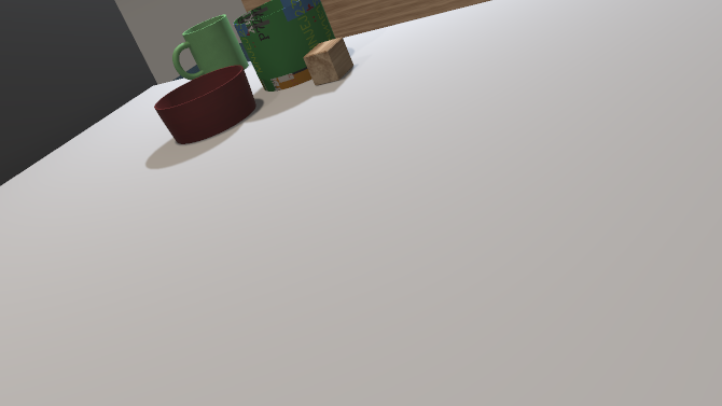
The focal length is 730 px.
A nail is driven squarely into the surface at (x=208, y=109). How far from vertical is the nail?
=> 85 degrees
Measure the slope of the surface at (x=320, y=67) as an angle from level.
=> 90 degrees
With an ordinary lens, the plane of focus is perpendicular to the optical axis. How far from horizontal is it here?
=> 65 degrees
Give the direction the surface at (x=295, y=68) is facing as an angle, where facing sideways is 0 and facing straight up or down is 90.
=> 1 degree
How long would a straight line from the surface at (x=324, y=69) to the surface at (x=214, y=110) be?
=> 14 cm
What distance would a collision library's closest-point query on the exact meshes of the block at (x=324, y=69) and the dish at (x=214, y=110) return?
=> 8 cm
